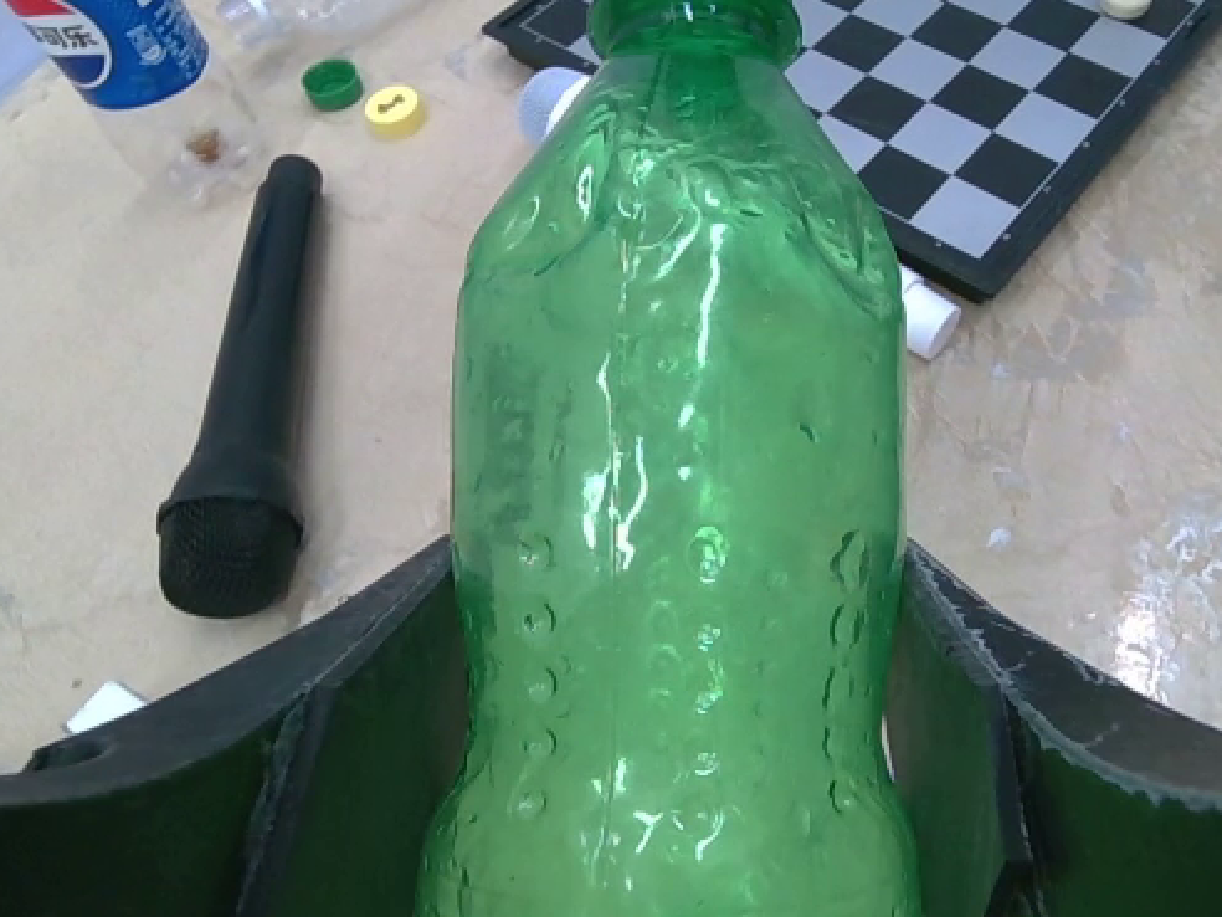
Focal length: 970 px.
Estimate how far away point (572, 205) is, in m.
0.12
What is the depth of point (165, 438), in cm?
41.3
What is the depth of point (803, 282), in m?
0.11
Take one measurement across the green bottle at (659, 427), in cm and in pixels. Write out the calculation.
Physical size: about 5.5 cm
Edges: (453, 427), (900, 427)
Size in pixels = 900 - 453 = 447 px
